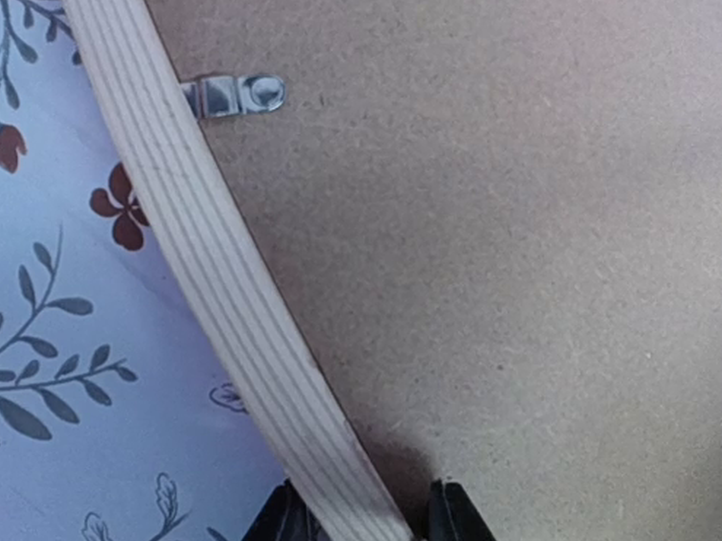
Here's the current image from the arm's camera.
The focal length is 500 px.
* **the surface at (642, 139) range from camera:** 11.9 centimetres
* **the surface at (69, 25) camera distance:** 8.1 centimetres
* **depth excess of the surface at (489, 140) over the surface at (272, 311):** 2.1 centimetres
